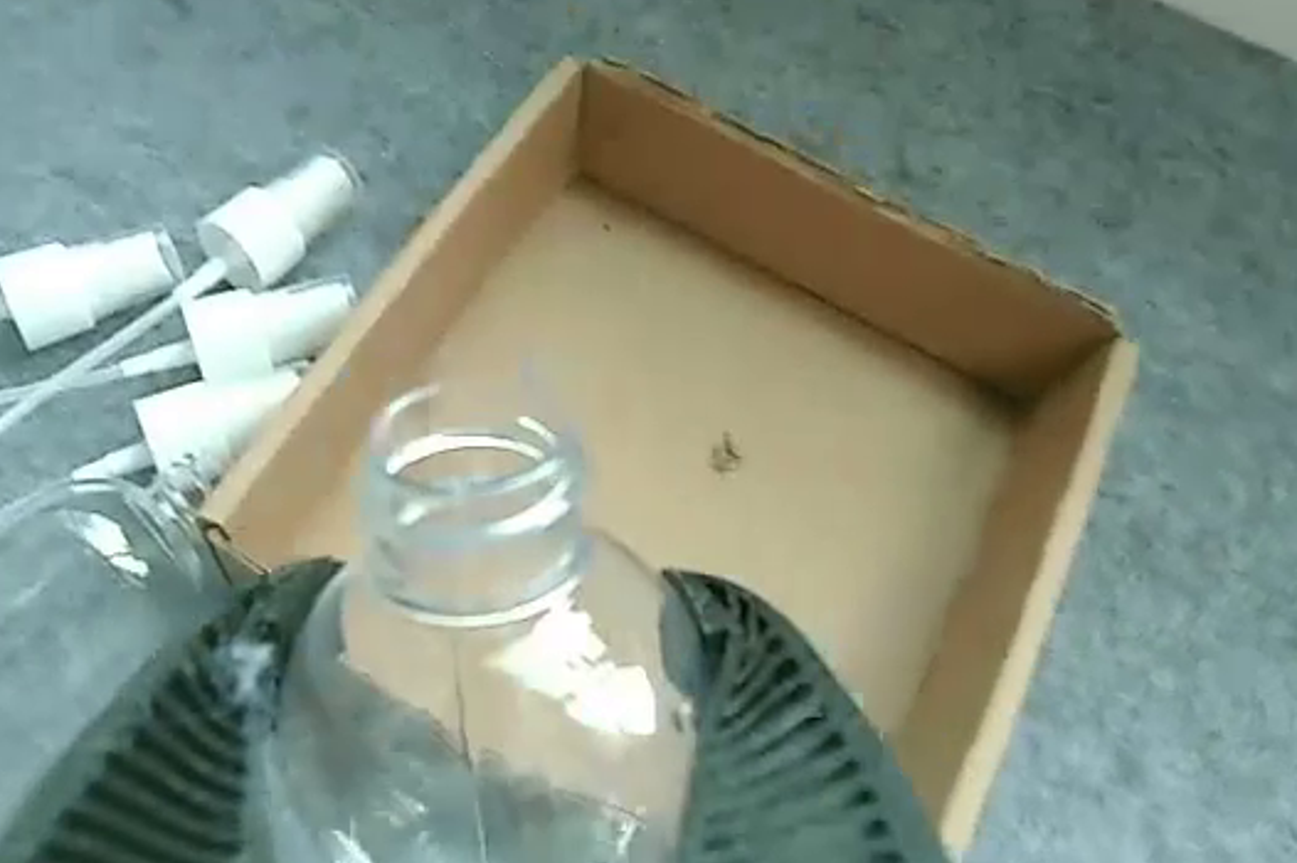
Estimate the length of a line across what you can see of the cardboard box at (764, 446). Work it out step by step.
Physical span ≈ 15.8 cm
Endpoints: (375, 286), (1066, 571)
Span in the image = sqrt((1066 - 375)^2 + (571 - 286)^2) = 747 px
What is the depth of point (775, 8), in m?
0.363
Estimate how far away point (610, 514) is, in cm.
27.0
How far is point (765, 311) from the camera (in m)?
0.304
